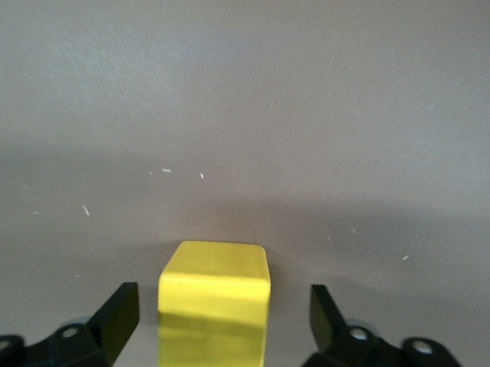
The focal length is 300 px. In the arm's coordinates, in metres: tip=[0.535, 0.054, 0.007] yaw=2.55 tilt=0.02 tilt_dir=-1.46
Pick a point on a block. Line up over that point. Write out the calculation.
Block: at (214, 294)
Spot straight below the gripper: (227, 292)
Gap right in the image ~ -0.003 m
Gap up in the image ~ 0.015 m
Image right, in the arm's axes = (cos(yaw), sin(yaw)) = (cos(2.55), sin(2.55)) = (-0.830, 0.558)
Image up, in the arm's axes = (-sin(yaw), cos(yaw)) = (-0.558, -0.830)
Move = gap right * image right + gap up * image up = -0.003 * (-0.830, 0.558) + 0.015 * (-0.558, -0.830) = (-0.006, -0.014) m
New position = tip + move = (0.535, 0.054) + (-0.006, -0.014) = (0.529, 0.040) m
Length of the move = sqrt((-0.006)**2 + (-0.014)**2) = 0.015 m
Lined up already (within 0.02 m)? 0.015 < 0.02, so yes
